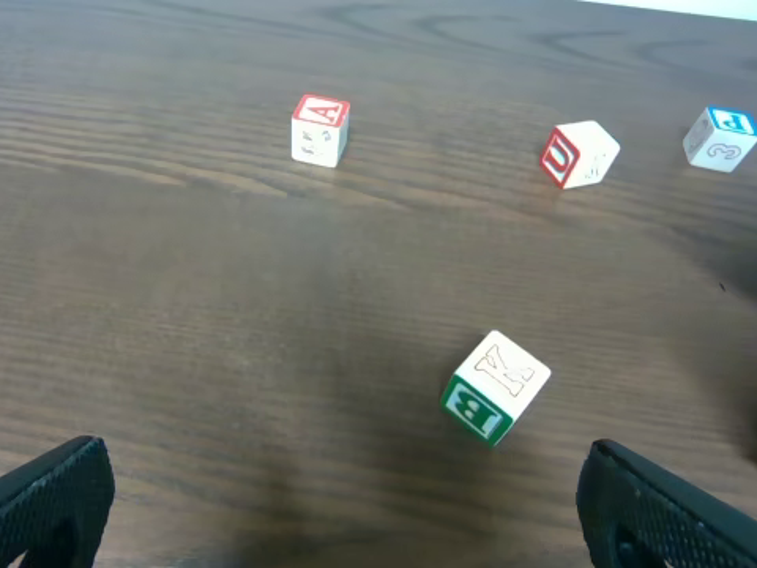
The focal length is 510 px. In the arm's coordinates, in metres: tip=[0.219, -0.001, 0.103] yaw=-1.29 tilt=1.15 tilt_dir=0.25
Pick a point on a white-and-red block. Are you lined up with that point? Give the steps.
White-and-red block: at (578, 155)
Going straight down, the gripper lands: below the picture
Gap right in the picture ≈ 0.152 m
Gap up in the picture ≈ 0.226 m
Picture right, in the arm's axes = (cos(yaw), sin(yaw)) = (cos(-1.29), sin(-1.29)) = (0.277, -0.961)
Picture up, in the arm's axes = (-sin(yaw), cos(yaw)) = (0.961, 0.277)
Move = gap right · picture right + gap up · picture up = 0.152 · (0.277, -0.961) + 0.226 · (0.961, 0.277) = (0.259, -0.083) m
Goal = tip + move = (0.219, -0.001) + (0.259, -0.083) = (0.478, -0.084) m
Length of the move = √(0.259² + (-0.083)²) = 0.272 m
Lined up (within 0.02 m)? 0.272 ≥ 0.02, so no
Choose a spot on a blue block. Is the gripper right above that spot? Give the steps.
Blue block: at (721, 138)
Going straight down, the gripper lands: below the picture
Gap right in the picture ≈ 0.263 m
Gap up in the picture ≈ 0.260 m
Picture right, in the arm's axes = (cos(yaw), sin(yaw)) = (cos(-1.29), sin(-1.29)) = (0.277, -0.961)
Picture up, in the arm's axes = (-sin(yaw), cos(yaw)) = (0.961, 0.277)
Move = gap right · picture right + gap up · picture up = 0.263 · (0.277, -0.961) + 0.260 · (0.961, 0.277) = (0.323, -0.181) m
Goal = tip + move = (0.219, -0.001) + (0.323, -0.181) = (0.542, -0.182) m
Length of the move = √(0.323² + (-0.181)²) = 0.370 m
Lined up (within 0.02 m)? 0.370 ≥ 0.02, so no
